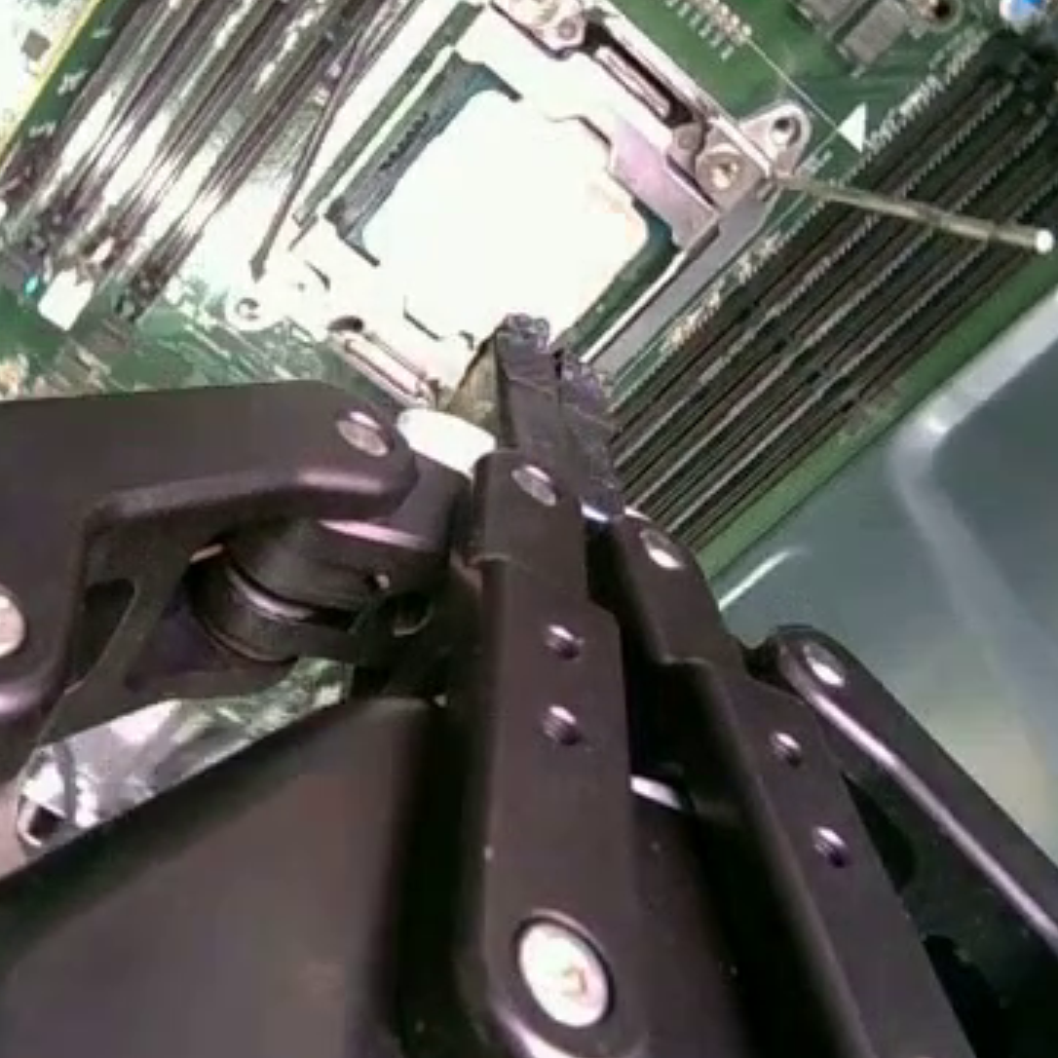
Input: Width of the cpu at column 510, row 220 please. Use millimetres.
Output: The span of the cpu at column 510, row 220 from edge to edge is 47 mm.
